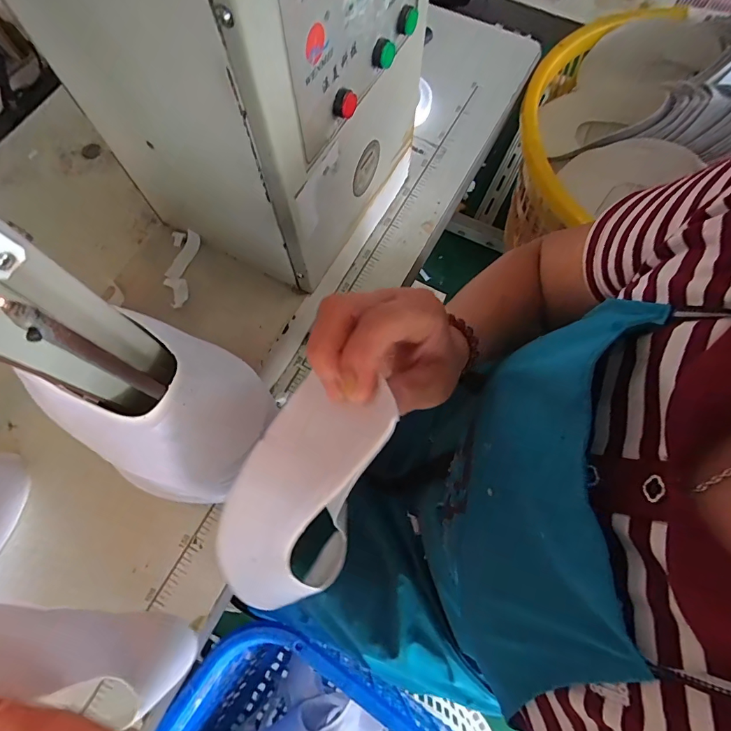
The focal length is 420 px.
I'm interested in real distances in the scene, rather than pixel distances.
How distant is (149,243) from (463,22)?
0.547 m

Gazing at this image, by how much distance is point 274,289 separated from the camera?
1.337ft

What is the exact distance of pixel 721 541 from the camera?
16.8 centimetres

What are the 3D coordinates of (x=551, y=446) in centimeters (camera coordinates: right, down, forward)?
(10.3, 4.5, 23.3)

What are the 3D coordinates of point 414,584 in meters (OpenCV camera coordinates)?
(0.054, 0.245, 0.470)

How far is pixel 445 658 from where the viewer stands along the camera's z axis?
1.482 ft

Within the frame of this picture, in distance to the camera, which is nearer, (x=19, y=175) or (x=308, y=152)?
(x=308, y=152)

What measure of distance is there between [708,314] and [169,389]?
31.1cm

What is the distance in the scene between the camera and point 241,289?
16.16 inches

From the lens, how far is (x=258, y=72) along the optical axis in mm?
203

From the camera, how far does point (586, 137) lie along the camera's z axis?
2.107 ft

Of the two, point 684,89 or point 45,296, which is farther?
point 684,89

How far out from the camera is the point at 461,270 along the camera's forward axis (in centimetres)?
137.4

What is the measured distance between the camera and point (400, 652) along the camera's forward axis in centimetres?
45.6

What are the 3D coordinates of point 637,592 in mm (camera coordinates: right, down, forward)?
(121, 101, 186)

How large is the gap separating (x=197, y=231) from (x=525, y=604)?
40.6 centimetres

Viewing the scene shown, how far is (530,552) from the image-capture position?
22.9cm

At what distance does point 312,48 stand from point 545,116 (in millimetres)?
542

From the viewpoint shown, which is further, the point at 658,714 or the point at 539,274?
the point at 539,274

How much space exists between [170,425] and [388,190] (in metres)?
0.336

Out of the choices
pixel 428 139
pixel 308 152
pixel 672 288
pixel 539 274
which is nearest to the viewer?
pixel 672 288

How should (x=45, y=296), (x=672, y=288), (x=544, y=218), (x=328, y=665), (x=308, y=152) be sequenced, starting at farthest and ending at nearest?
(x=544, y=218) > (x=328, y=665) > (x=308, y=152) > (x=672, y=288) > (x=45, y=296)

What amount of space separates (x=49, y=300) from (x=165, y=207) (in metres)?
0.235
